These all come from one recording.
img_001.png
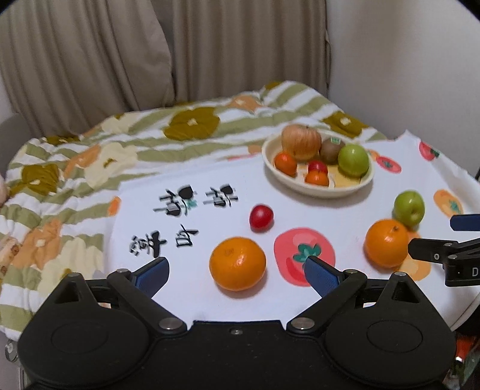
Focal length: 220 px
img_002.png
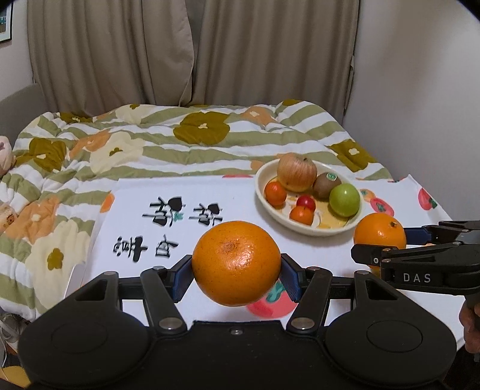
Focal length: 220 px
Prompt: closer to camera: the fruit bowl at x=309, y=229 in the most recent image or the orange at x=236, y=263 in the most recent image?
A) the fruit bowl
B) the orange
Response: B

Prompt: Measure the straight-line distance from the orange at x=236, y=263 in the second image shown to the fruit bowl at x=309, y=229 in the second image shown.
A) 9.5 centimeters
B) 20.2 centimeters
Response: B

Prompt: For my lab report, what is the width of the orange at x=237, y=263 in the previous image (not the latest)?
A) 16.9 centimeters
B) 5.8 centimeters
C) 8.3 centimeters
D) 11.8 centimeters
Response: B

